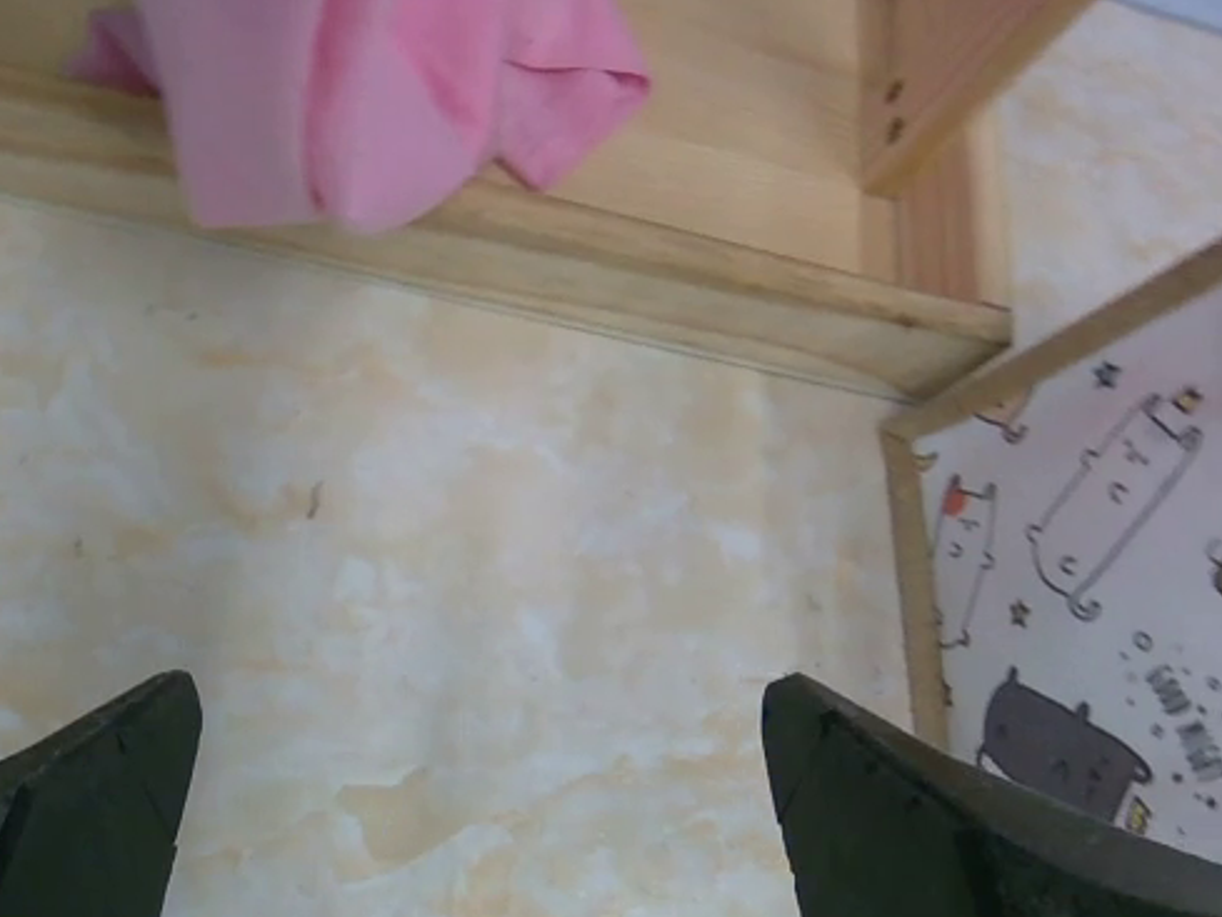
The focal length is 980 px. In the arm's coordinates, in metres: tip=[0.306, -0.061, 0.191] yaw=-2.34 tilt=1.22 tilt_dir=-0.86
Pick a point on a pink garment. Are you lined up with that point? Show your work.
Pink garment: at (343, 98)
Going straight down, the gripper lands at: (358, 814)
Gap right in the image: about -0.025 m
Gap up in the image: about 0.143 m
Image right, in the arm's axes = (cos(yaw), sin(yaw)) = (cos(-2.34), sin(-2.34)) = (-0.696, -0.718)
Image up, in the arm's axes = (-sin(yaw), cos(yaw)) = (0.718, -0.696)
Move = gap right * image right + gap up * image up = -0.025 * (-0.696, -0.718) + 0.143 * (0.718, -0.696) = (0.120, -0.082) m
New position = tip + move = (0.306, -0.061) + (0.120, -0.082) = (0.426, -0.143) m
Length of the move = sqrt(0.120^2 + (-0.082)^2) = 0.145 m
Lined up (within 0.02 m)? 0.145 >= 0.02, so no
